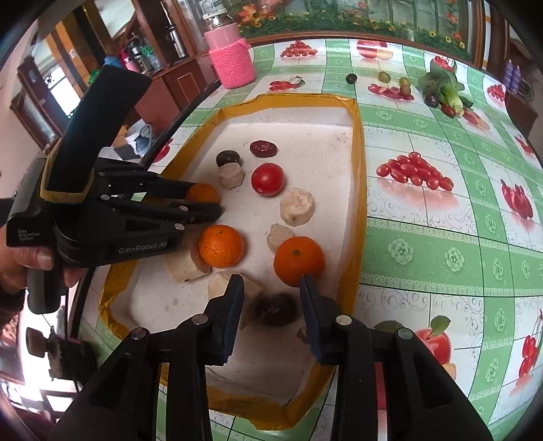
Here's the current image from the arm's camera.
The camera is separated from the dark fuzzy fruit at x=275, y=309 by 125 mm.
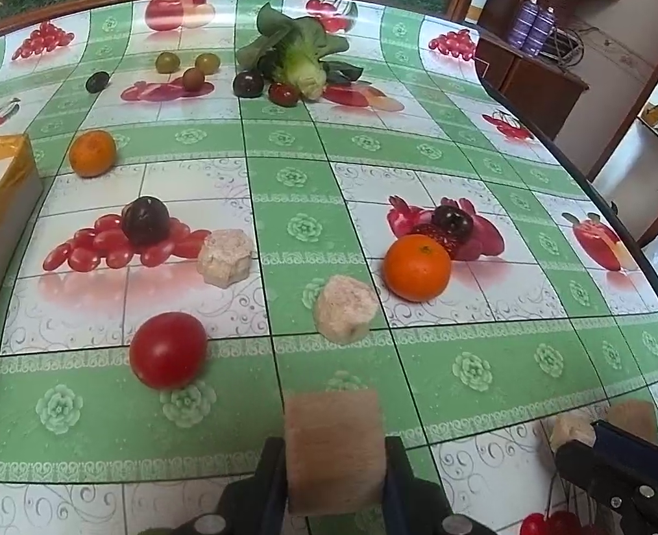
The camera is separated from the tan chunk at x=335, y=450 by 94 mm.
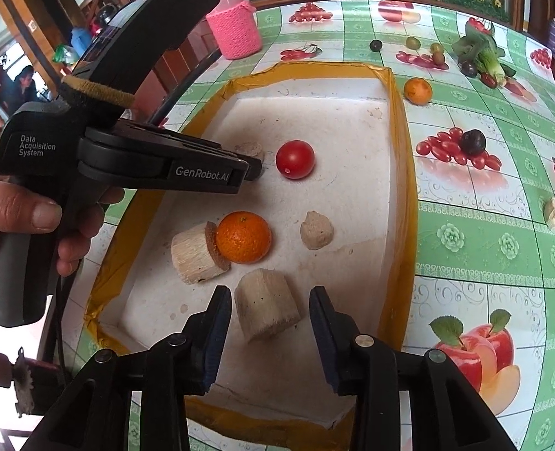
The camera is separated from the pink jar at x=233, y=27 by 314 mm.
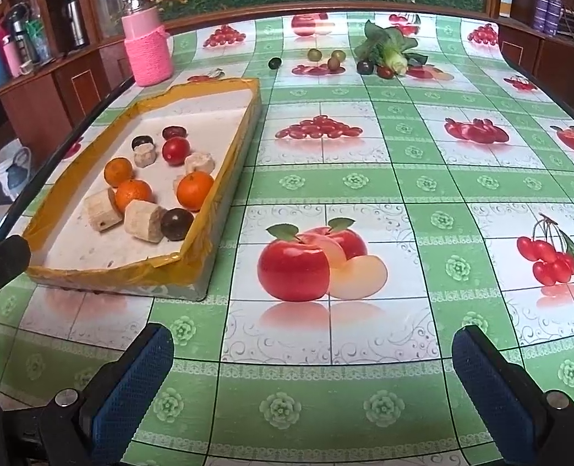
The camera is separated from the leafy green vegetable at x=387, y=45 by 474 mm.
